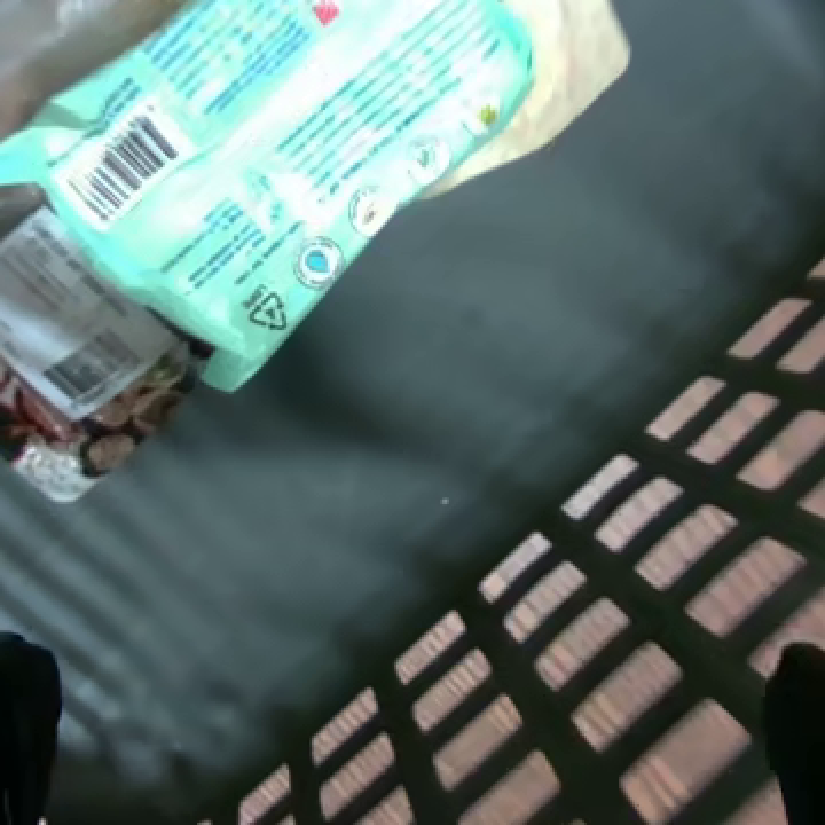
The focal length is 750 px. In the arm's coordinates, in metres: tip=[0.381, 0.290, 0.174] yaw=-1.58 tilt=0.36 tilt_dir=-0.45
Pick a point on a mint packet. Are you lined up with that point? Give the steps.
Mint packet: pixel (239, 159)
Spot straight below the gripper: (324, 458)
Gap right in the image: about -0.023 m
Gap up in the image: about 0.083 m
Image right, in the arm's axes = (cos(yaw), sin(yaw)) = (cos(-1.58), sin(-1.58)) = (-0.009, -1.000)
Image up, in the arm's axes = (-sin(yaw), cos(yaw)) = (1.000, -0.009)
Move = gap right * image right + gap up * image up = -0.023 * (-0.009, -1.000) + 0.083 * (1.000, -0.009) = (0.083, 0.022) m
New position = tip + move = (0.381, 0.290) + (0.083, 0.022) = (0.464, 0.312) m
Distance to move = sqrt(0.083^2 + 0.022^2) = 0.086 m
Lined up (within 0.02 m)? 0.086 >= 0.02, so no
